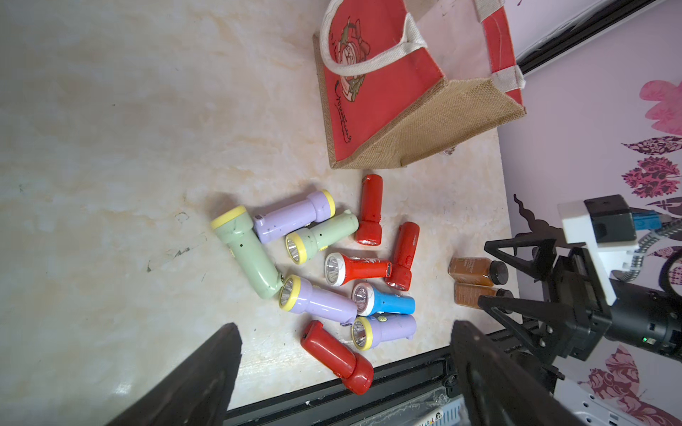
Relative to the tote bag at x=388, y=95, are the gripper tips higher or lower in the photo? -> lower
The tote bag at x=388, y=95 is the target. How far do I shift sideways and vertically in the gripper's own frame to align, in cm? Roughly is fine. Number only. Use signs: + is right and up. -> (+6, +7)
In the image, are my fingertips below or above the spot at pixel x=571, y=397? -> above
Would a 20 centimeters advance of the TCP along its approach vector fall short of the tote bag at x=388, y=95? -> yes
